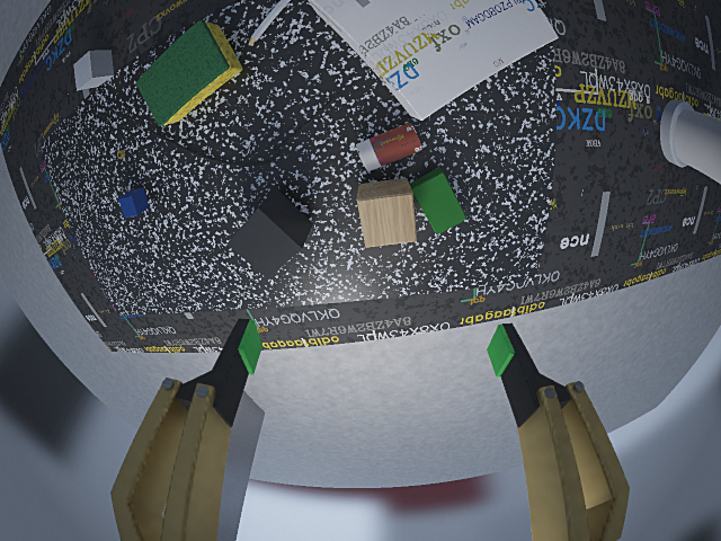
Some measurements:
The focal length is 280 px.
front-most of the block at (386, 212), point (316, 220): the block at (386, 212)
measured depth of the box at (436, 42): 5.2 inches
extra camera distance the cube at (133, 202) compared to point (330, 62): 1.9 inches
the battery at (389, 147) depth from viewpoint: 8.2 inches
